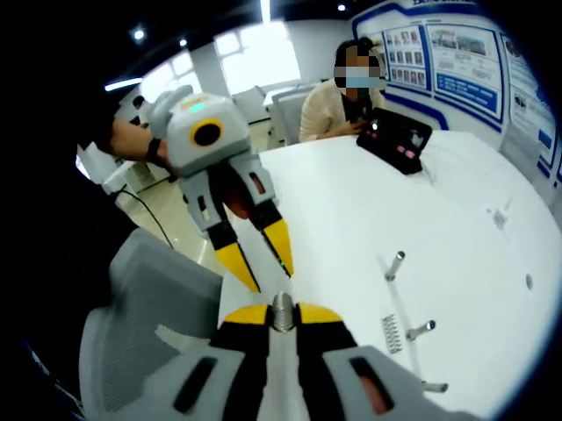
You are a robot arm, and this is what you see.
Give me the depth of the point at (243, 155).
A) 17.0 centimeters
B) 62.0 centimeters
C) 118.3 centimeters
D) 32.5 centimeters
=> A) 17.0 centimeters
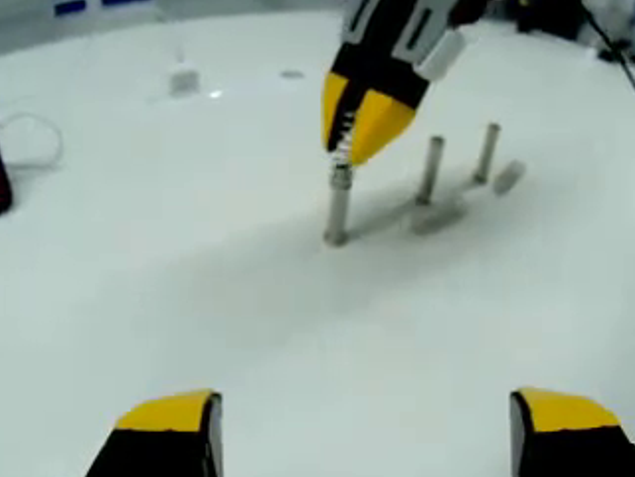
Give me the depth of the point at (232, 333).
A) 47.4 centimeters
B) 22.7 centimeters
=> B) 22.7 centimeters
